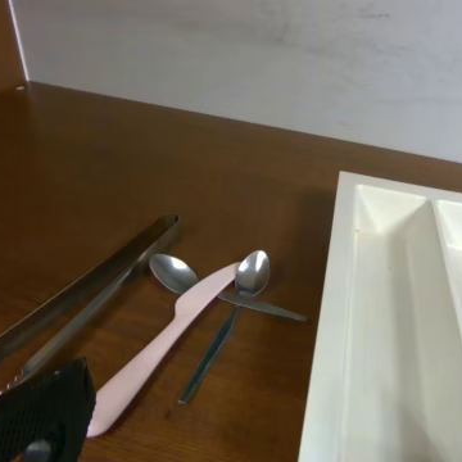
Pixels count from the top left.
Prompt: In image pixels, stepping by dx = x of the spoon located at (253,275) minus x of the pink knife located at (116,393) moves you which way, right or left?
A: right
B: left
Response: A: right

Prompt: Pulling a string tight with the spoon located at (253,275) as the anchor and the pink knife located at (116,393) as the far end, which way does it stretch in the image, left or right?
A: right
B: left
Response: B: left

